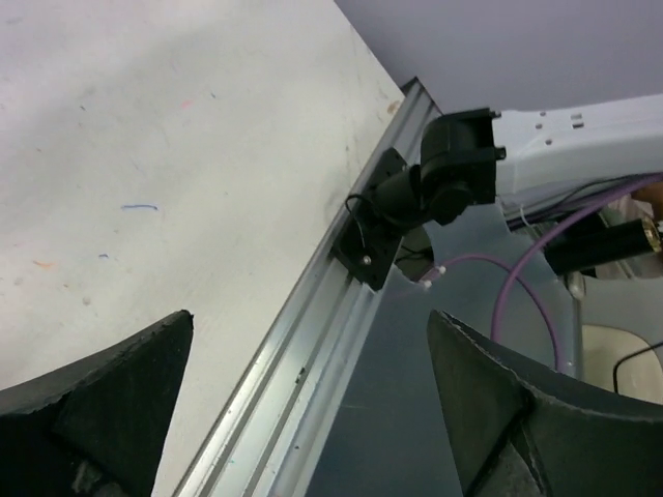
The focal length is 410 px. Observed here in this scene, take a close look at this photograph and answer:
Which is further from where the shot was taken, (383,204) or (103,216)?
(383,204)

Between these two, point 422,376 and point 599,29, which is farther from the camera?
point 599,29

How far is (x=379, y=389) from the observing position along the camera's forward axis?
0.385 meters

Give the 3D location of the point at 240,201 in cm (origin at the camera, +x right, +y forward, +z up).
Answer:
(-8.3, 34.7, 4.3)

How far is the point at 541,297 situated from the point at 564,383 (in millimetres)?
704

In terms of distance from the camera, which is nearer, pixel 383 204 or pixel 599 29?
pixel 383 204

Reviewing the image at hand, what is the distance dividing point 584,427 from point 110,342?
259mm

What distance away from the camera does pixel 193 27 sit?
0.369 meters

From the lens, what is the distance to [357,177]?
1.546 ft

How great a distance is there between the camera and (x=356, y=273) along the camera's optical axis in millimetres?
407

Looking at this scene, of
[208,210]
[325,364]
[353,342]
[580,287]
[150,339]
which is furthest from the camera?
[580,287]

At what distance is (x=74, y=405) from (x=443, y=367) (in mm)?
101

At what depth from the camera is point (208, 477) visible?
0.259 meters

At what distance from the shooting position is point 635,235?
69.2 cm

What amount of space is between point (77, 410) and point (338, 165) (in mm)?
398

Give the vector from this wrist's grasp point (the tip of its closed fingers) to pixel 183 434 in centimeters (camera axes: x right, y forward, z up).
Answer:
(-9.1, 11.1, -9.4)

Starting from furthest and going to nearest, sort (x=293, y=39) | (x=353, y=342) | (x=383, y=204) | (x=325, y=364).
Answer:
(x=293, y=39) → (x=383, y=204) → (x=353, y=342) → (x=325, y=364)

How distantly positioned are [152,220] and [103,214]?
0.032 metres

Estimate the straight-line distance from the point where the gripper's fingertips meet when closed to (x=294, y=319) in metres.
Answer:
0.202

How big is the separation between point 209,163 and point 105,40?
0.117m

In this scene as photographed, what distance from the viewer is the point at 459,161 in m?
0.340

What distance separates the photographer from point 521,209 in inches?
27.61

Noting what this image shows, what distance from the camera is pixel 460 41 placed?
1.907ft

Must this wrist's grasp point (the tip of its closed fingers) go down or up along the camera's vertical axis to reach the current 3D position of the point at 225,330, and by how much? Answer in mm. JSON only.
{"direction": "down", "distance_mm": 35}

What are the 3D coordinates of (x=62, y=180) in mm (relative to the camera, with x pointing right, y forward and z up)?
(-176, 256, 45)

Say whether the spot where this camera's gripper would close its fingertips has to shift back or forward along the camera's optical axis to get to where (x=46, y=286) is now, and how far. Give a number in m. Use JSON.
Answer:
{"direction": "forward", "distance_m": 0.085}

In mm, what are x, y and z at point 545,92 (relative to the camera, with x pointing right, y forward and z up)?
(306, 591, 235)
